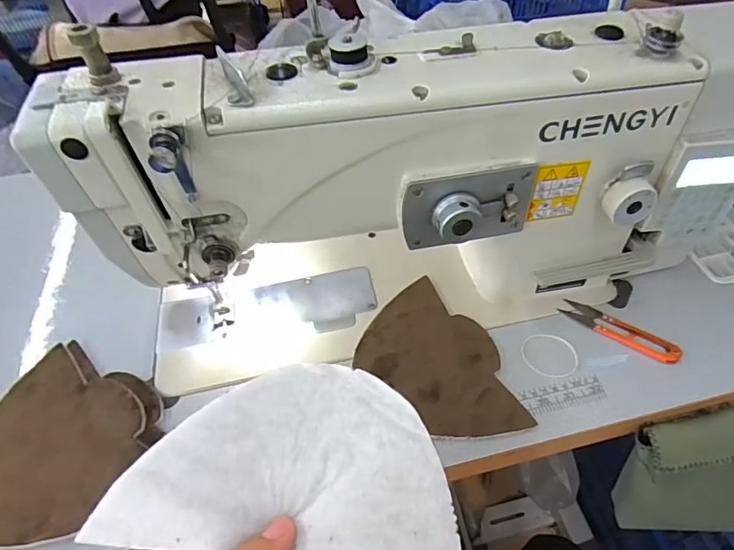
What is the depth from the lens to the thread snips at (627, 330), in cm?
45.7
